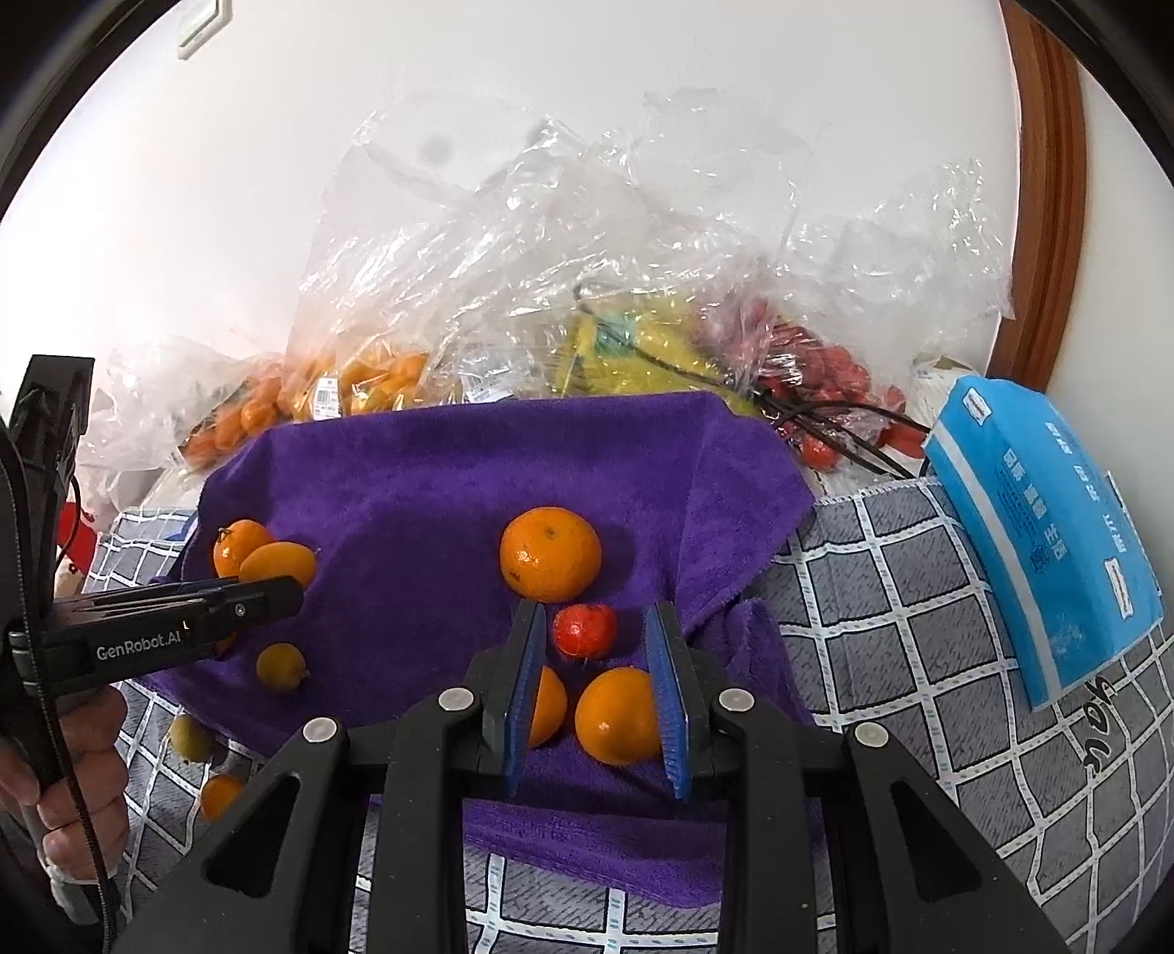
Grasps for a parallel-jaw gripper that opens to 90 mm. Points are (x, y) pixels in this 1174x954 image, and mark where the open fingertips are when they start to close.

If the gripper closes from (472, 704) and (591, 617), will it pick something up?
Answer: No

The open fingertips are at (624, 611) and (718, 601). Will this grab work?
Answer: No

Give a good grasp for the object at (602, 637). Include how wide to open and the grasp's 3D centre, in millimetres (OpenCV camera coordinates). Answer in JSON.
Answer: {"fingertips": [[536, 658], [638, 621]], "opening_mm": 44, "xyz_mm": [-3, 56, 173]}

